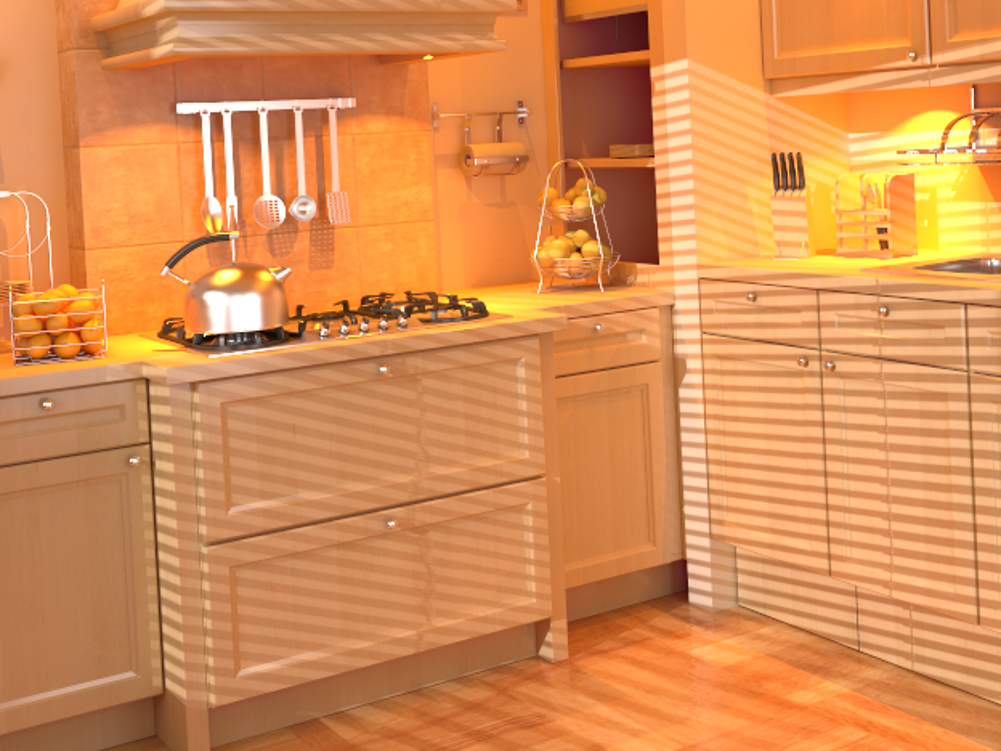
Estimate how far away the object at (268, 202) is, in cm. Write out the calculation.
Opposite edges: (266, 108), (265, 229)
Actual span ≈ 31.9 cm
Span in the image = √((266 − 265)² + (229 − 108)²) = 121 px
Focal length ≈ 1420 px
Distance = focal length × actual span ÷ span in the image = 1420 × 31.9 ÷ 121 = 374.4 cm
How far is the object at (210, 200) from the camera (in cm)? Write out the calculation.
Opposite edges: (201, 112), (217, 232)
Actual span ≈ 31.0 cm
Span in the image = √((217 − 201)² + (232 − 112)²) = 121 px
Distance = focal length × actual span ÷ span in the image = 1420 × 31.0 ÷ 121 = 363.8 cm
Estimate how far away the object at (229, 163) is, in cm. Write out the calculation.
Opposite edges: (227, 109), (233, 231)
Actual span ≈ 31.7 cm
Span in the image = √((233 − 227)² + (231 − 109)²) = 122 px
Distance = focal length × actual span ÷ span in the image = 1420 × 31.7 ÷ 122 = 369.0 cm
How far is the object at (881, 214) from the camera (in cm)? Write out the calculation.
Opposite edges: (876, 172), (876, 257)
Actual span ≈ 23.3 cm
Span in the image = 257 − 172 = 85 px
Distance = focal length × actual span ÷ span in the image = 1420 × 23.3 ÷ 85 = 389.2 cm
